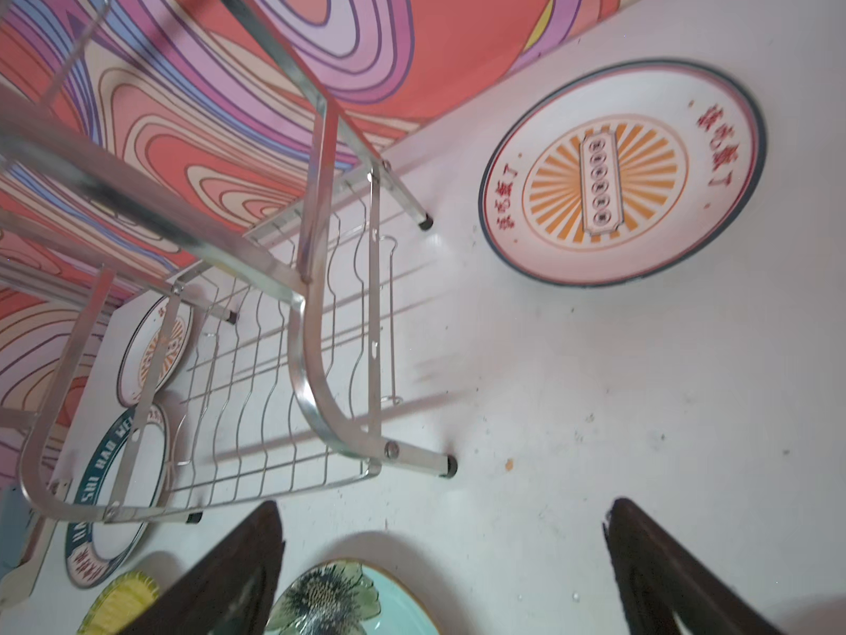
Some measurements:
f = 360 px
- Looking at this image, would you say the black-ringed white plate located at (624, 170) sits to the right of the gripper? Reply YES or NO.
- YES
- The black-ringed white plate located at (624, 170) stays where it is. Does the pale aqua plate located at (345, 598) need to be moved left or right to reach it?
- right
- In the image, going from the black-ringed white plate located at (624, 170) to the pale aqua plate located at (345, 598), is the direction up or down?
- down
